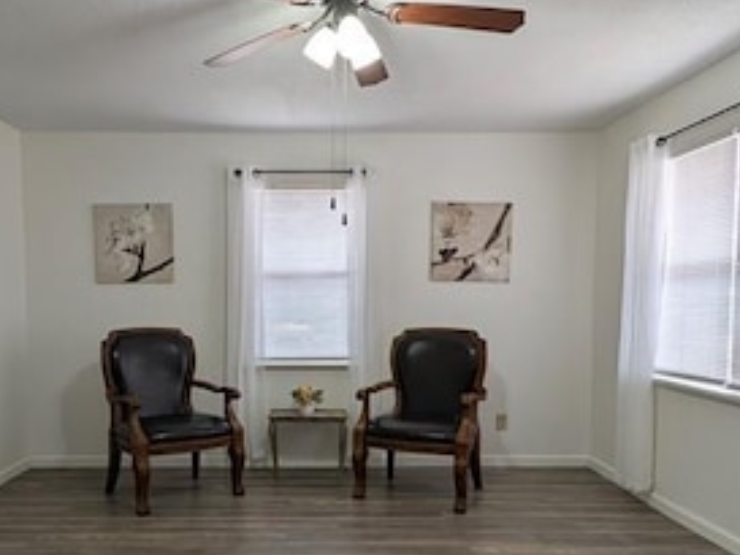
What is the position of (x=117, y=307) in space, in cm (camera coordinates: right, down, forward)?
(-185, 24, 469)

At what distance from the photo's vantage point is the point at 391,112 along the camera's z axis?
14.2ft

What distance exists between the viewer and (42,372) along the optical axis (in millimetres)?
4588

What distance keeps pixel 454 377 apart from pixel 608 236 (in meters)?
1.44

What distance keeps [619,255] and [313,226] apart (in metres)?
2.06

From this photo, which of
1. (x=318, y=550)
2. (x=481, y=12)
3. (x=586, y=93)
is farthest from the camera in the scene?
(x=586, y=93)

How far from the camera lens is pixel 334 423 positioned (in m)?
4.72

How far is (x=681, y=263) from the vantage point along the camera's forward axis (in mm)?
3963

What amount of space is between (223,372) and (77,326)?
1116 mm

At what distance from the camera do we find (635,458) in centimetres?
407

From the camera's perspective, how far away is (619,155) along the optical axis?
15.4ft

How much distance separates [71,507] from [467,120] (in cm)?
347

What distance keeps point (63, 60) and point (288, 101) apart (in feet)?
4.16

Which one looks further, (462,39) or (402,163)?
(402,163)

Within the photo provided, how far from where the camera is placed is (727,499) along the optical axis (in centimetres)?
332

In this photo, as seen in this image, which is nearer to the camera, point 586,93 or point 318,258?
point 586,93

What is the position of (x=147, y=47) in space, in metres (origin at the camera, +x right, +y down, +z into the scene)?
(-1.04, -1.03, 3.10)

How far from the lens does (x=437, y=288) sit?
4867 mm

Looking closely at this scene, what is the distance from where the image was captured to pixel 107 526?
11.0ft

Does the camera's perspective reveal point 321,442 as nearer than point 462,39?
No

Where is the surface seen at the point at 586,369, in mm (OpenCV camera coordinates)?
(1535, 706, 4926)

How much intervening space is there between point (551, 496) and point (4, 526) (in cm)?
316

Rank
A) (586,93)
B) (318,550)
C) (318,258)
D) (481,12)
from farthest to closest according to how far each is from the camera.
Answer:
(318,258) > (586,93) > (318,550) > (481,12)
